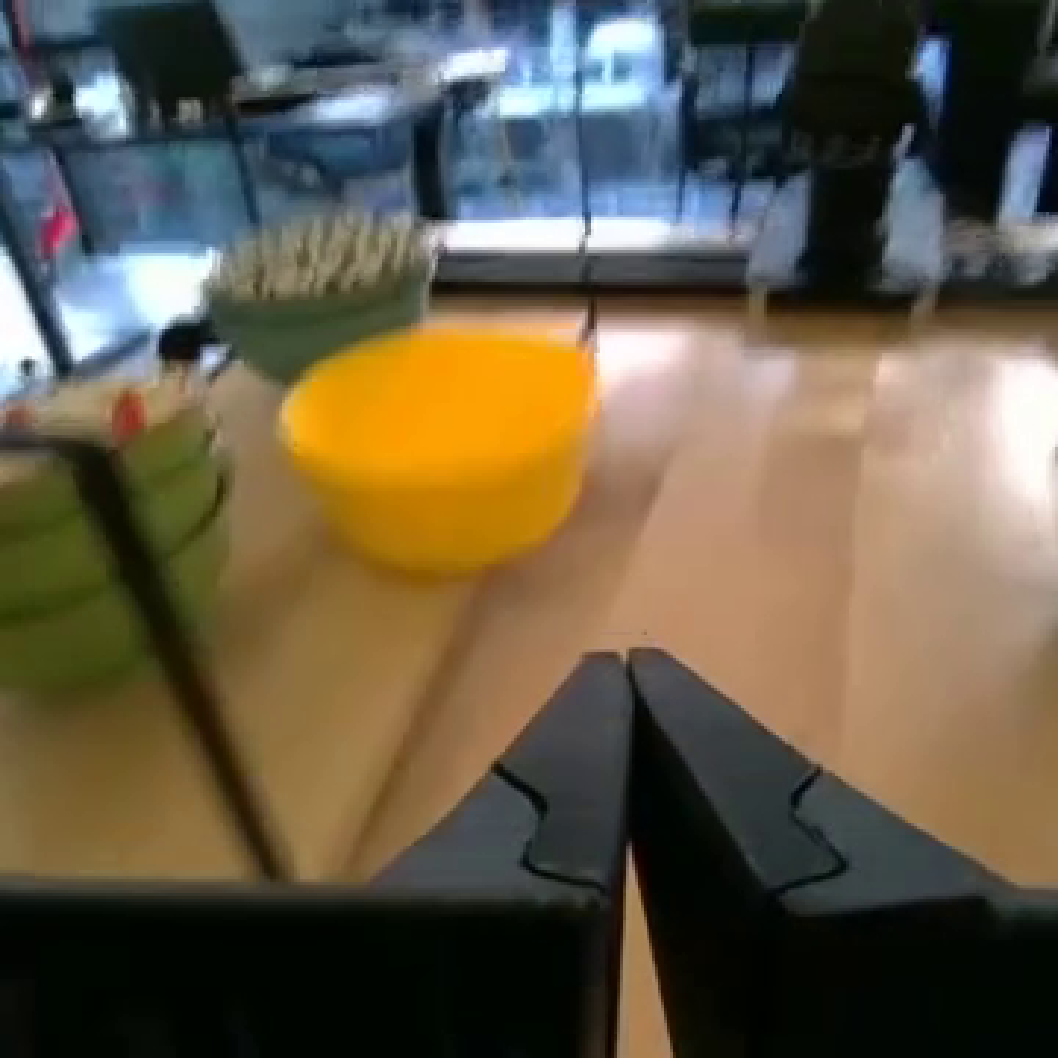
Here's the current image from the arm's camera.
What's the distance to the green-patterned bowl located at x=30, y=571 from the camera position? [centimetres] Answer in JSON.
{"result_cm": 25.2}

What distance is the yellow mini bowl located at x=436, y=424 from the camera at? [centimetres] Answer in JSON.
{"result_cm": 39.6}

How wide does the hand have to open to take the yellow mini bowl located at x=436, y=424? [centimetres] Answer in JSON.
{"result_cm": 10.5}

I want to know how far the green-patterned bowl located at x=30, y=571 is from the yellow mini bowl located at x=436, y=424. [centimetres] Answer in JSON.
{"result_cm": 18.2}

